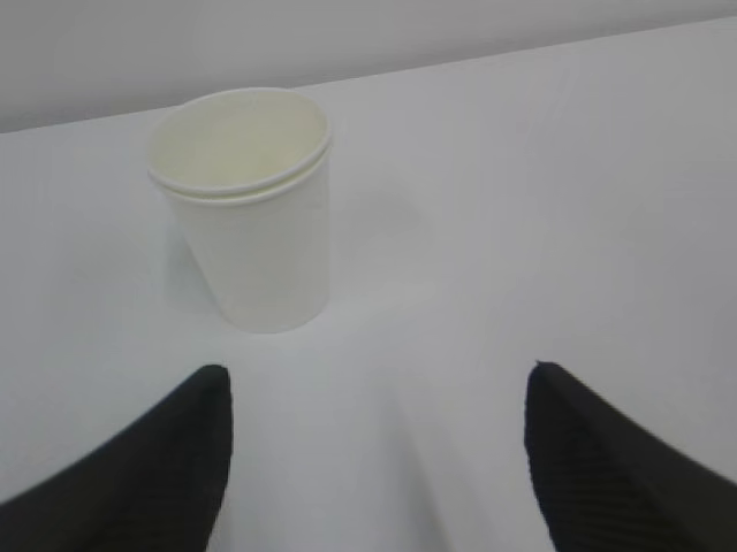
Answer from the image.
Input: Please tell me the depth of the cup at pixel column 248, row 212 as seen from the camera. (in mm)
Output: 198
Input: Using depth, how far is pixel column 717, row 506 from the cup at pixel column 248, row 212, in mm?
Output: 162
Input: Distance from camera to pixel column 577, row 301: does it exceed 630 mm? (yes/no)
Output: No
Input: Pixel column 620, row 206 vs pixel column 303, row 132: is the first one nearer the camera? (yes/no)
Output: No
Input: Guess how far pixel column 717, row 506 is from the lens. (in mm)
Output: 67
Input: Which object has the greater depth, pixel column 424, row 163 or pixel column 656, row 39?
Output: pixel column 656, row 39
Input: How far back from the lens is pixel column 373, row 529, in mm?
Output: 185
